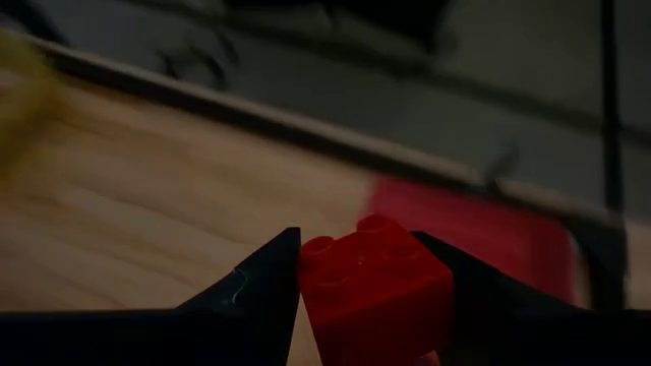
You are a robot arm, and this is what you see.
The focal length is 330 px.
Depth to the small red studded plastic brick at (375, 285), please. Use a full sentence.
The camera is separated from the small red studded plastic brick at (375, 285) by 3.0in.
How far back from the surface at (445, 256) is the surface at (236, 229) along the optical axis? Use a full sentence.
Taking the surface at (445, 256) as the reference, the surface at (236, 229) is farther away by 10.8in.
How far is the surface at (528, 141) from me, looking through this camera? Use a full sentence.
The picture puts the surface at (528, 141) at a depth of 57.5in.
Is the surface at (187, 125) nearer the camera than the surface at (307, 40), or is it the reverse? Use a full sentence.
Of the two, the surface at (187, 125) and the surface at (307, 40), the one nearest the camera is the surface at (187, 125).
What depth would a depth sensor at the camera report for the surface at (103, 162)? Use a full sentence.
In this image, the depth of the surface at (103, 162) is roughly 15.4in.
What's the as-the-crow-flies distance from the small red studded plastic brick at (375, 285) to the surface at (41, 279)? Use a full sentence.
Going straight from the small red studded plastic brick at (375, 285) to the surface at (41, 279) covers 15.7in.
The surface at (236, 229) to the surface at (528, 141), how far? Use a full sentence.
Between the surface at (236, 229) and the surface at (528, 141), the distance is 58.9in.
the depth at the surface at (41, 279)? Use a full sentence.
The z-distance from the camera to the surface at (41, 279) is 13.0in.
